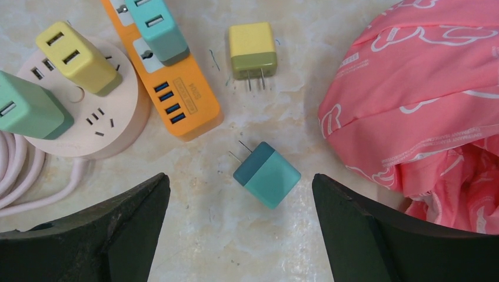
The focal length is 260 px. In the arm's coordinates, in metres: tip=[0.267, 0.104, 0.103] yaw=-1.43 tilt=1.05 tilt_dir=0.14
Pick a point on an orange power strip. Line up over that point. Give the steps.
Orange power strip: pixel (175, 83)
Going straight down, the gripper lands at: (244, 181)
Gap right in the picture ~ -0.058 m
Gap up in the picture ~ 0.082 m
Picture right, in the arm's axes = (cos(yaw), sin(yaw)) = (cos(-1.43), sin(-1.43)) = (0.140, -0.990)
Picture up, in the arm's axes = (-sin(yaw), cos(yaw)) = (0.990, 0.140)
Move = gap right * picture right + gap up * picture up = -0.058 * (0.140, -0.990) + 0.082 * (0.990, 0.140) = (0.073, 0.069) m
Goal = tip + move = (0.267, 0.104) + (0.073, 0.069) = (0.340, 0.173) m
Length of the move = sqrt(0.073**2 + 0.069**2) = 0.100 m
Lined up already (within 0.02 m)? 0.100 >= 0.02, so no
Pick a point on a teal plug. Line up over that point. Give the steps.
Teal plug: pixel (35, 117)
Going straight down, the gripper lands at: (244, 181)
Gap right in the picture ~ -0.144 m
Gap up in the picture ~ 0.042 m
Picture right, in the arm's axes = (cos(yaw), sin(yaw)) = (cos(-1.43), sin(-1.43)) = (0.140, -0.990)
Picture up, in the arm's axes = (-sin(yaw), cos(yaw)) = (0.990, 0.140)
Move = gap right * picture right + gap up * picture up = -0.144 * (0.140, -0.990) + 0.042 * (0.990, 0.140) = (0.021, 0.148) m
Goal = tip + move = (0.267, 0.104) + (0.021, 0.148) = (0.288, 0.252) m
Length of the move = sqrt(0.021**2 + 0.148**2) = 0.149 m
Lined up already (within 0.02 m)? 0.149 >= 0.02, so no
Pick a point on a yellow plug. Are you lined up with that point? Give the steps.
Yellow plug: pixel (77, 58)
Going straight down, the gripper lands at: (244, 181)
Gap right in the picture ~ -0.114 m
Gap up in the picture ~ 0.081 m
Picture right, in the arm's axes = (cos(yaw), sin(yaw)) = (cos(-1.43), sin(-1.43)) = (0.140, -0.990)
Picture up, in the arm's axes = (-sin(yaw), cos(yaw)) = (0.990, 0.140)
Move = gap right * picture right + gap up * picture up = -0.114 * (0.140, -0.990) + 0.081 * (0.990, 0.140) = (0.064, 0.124) m
Goal = tip + move = (0.267, 0.104) + (0.064, 0.124) = (0.331, 0.228) m
Length of the move = sqrt(0.064**2 + 0.124**2) = 0.140 m
Lined up (within 0.02 m)? 0.140 >= 0.02, so no
